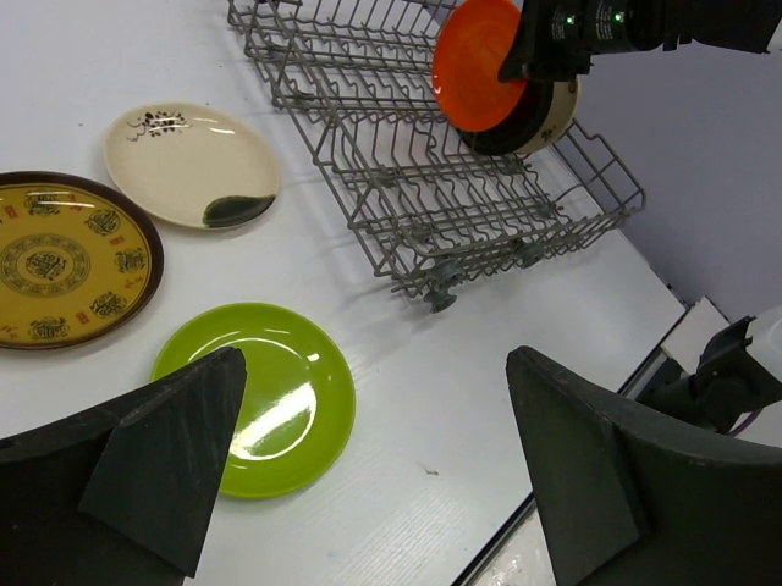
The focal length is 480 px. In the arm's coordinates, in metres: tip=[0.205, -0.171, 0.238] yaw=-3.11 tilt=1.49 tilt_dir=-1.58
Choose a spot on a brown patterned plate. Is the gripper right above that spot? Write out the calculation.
Brown patterned plate: pixel (80, 249)
Going straight down, the gripper lands at: (247, 493)
Gap right in the image ≈ -0.149 m
Gap up in the image ≈ 0.161 m
Image right, in the arm's axes = (cos(yaw), sin(yaw)) = (cos(-3.11), sin(-3.11)) = (-1.000, -0.032)
Image up, in the arm's axes = (-sin(yaw), cos(yaw)) = (0.032, -1.000)
Move = gap right × image right + gap up × image up = -0.149 × (-1.000, -0.032) + 0.161 × (0.032, -1.000) = (0.154, -0.156) m
Goal = tip + move = (0.205, -0.171) + (0.154, -0.156) = (0.359, -0.327) m
Distance to move = √(0.154² + (-0.156)²) = 0.219 m
Lined up (within 0.02 m)? 0.219 ≥ 0.02, so no
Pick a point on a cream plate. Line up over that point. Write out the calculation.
Cream plate: pixel (186, 161)
Going straight down, the gripper lands at: (247, 493)
Gap right in the image ≈ -0.100 m
Gap up in the image ≈ 0.281 m
Image right, in the arm's axes = (cos(yaw), sin(yaw)) = (cos(-3.11), sin(-3.11)) = (-1.000, -0.032)
Image up, in the arm's axes = (-sin(yaw), cos(yaw)) = (0.032, -1.000)
Move = gap right × image right + gap up × image up = -0.100 × (-1.000, -0.032) + 0.281 × (0.032, -1.000) = (0.109, -0.278) m
Goal = tip + move = (0.205, -0.171) + (0.109, -0.278) = (0.314, -0.449) m
Distance to move = √(0.109² + (-0.278)²) = 0.299 m
Lined up before the move (within 0.02 m)? 0.299 ≥ 0.02, so no
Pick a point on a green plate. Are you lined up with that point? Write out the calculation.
Green plate: pixel (297, 414)
Going straight down, the gripper lands at: (247, 493)
Gap right in the image ≈ 0.030 m
Gap up in the image ≈ 0.062 m
Image right, in the arm's axes = (cos(yaw), sin(yaw)) = (cos(-3.11), sin(-3.11)) = (-1.000, -0.032)
Image up, in the arm's axes = (-sin(yaw), cos(yaw)) = (0.032, -1.000)
Move = gap right × image right + gap up × image up = 0.030 × (-1.000, -0.032) + 0.062 × (0.032, -1.000) = (-0.028, -0.063) m
Goal = tip + move = (0.205, -0.171) + (-0.028, -0.063) = (0.177, -0.234) m
Distance to move = √((-0.028)² + (-0.063)²) = 0.069 m
Lined up (within 0.02 m)? 0.069 ≥ 0.02, so no
